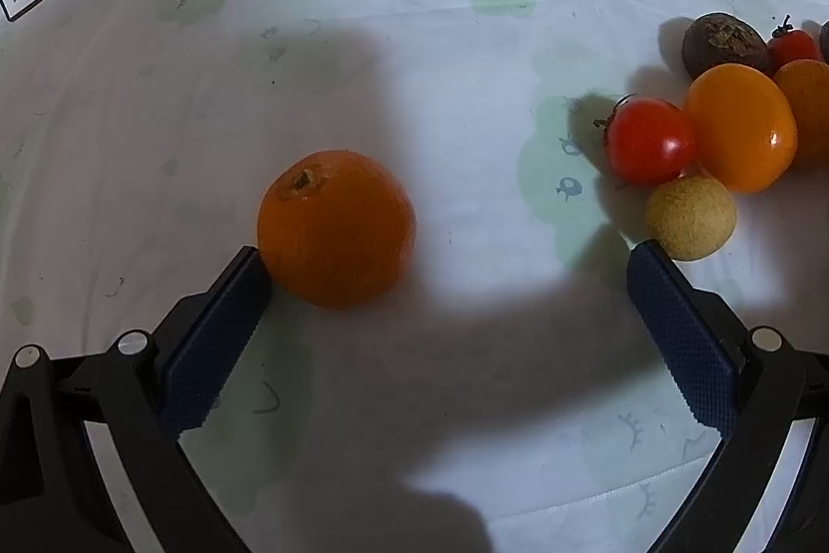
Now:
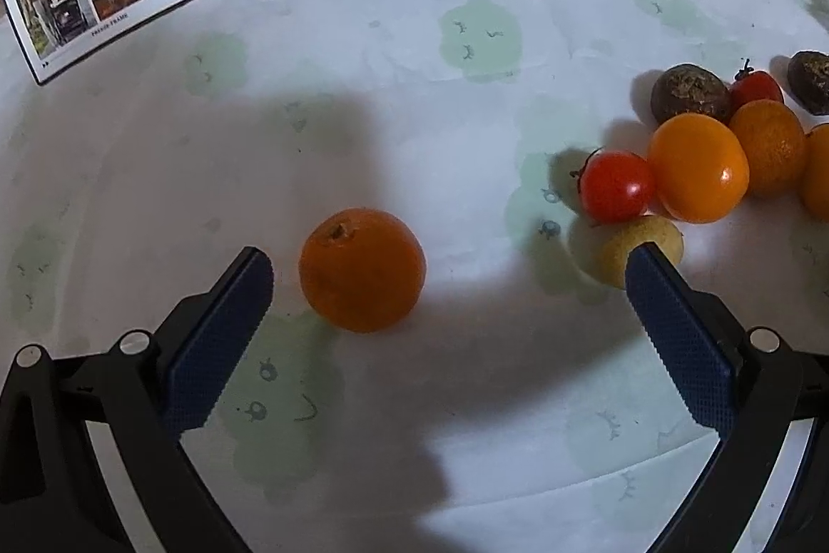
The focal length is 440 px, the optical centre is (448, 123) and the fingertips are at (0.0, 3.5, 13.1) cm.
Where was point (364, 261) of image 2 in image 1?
[334, 219]
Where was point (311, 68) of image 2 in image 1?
out of view
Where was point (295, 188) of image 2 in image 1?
[266, 125]
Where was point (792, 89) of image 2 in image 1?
[826, 58]
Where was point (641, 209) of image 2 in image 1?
[678, 170]
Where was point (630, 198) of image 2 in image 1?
[667, 156]
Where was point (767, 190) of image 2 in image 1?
[809, 162]
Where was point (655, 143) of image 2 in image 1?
[694, 95]
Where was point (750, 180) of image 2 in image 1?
[798, 149]
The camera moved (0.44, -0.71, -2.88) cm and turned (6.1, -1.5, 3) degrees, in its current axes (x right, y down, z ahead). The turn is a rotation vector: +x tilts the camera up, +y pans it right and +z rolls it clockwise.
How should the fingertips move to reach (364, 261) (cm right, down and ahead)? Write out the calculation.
In image 1: (334, 219)
Lens distortion: too large to triangulate
Depth ≈ 11.7 cm
Right of the camera = (x − centre x) × depth / focal length = (364 − 448) × 11.7 / 440 = -2.2 cm
Down from the camera = (y − centre y) × depth / focal length = (261 − 123) × 11.7 / 440 = 3.7 cm
Offset = (right, down, depth) − fingertips = (-2.2, 3.7, 11.7) − (0.0, 3.5, 13.1) = (-2.2, 0.2, -1.4) cm
Would closing now pinch that exact spot? maybe
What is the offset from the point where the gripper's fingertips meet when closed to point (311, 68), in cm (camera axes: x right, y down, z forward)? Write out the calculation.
In image 1: out of view, so can't triangulate
Depth ≈ 22.4 cm
Right of the camera ≈ -7.2 cm
Down from the camera ≈ -3.0 cm
Offset = (right, down, depth) − fingertips = (-7.2, -3.0, 22.4) − (0.0, 3.5, 13.1) = (-7.2, -6.5, 9.3) cm
Would closing now pinch that exact spot? no
